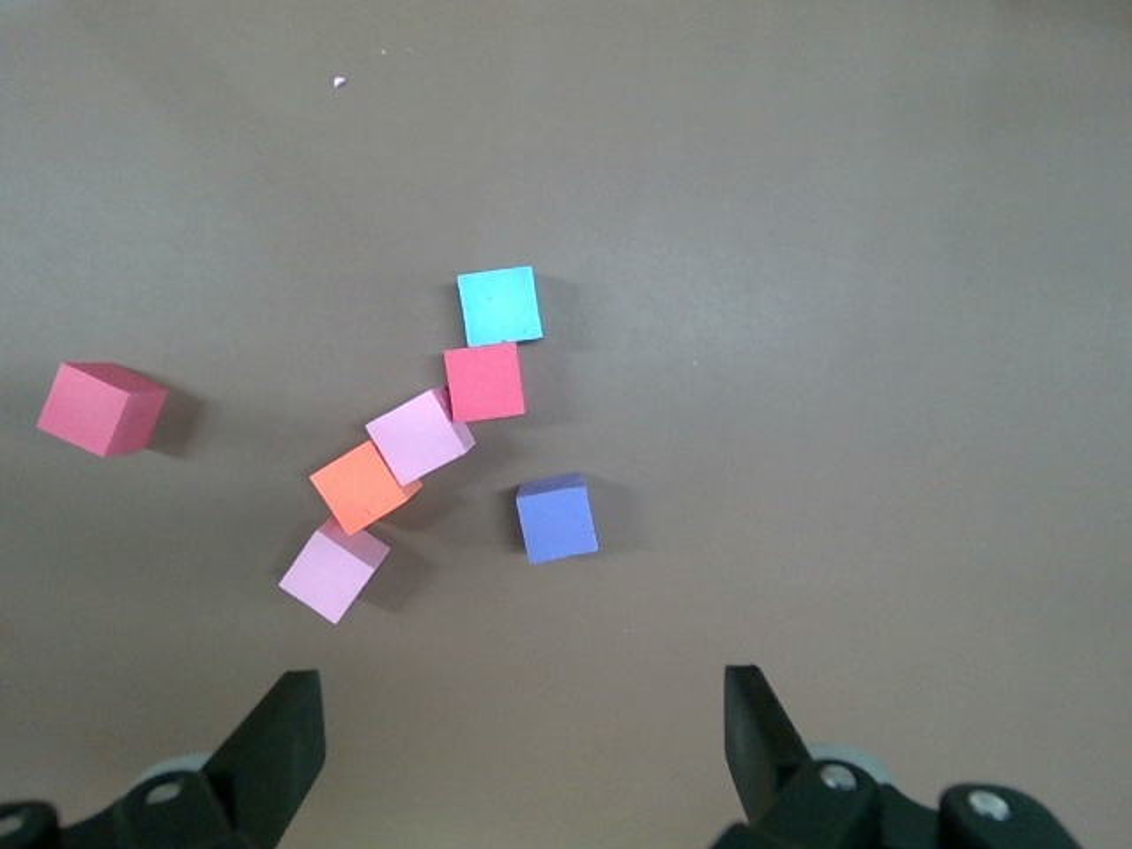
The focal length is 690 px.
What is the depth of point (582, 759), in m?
0.659
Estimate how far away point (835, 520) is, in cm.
63.4
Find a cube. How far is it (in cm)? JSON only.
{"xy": [103, 407], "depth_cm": 55.6}
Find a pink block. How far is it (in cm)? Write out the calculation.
Pixel: (418, 437)
Edges: (382, 457), (450, 420)
Size in pixels = √((450 - 382)² + (457 - 420)²) = 77 px
Actual size ≈ 6.5 cm
Depth = focal length · actual size / size in pixels = 690 · 6.5 / 77 = 58.2 cm
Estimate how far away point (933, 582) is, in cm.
64.1
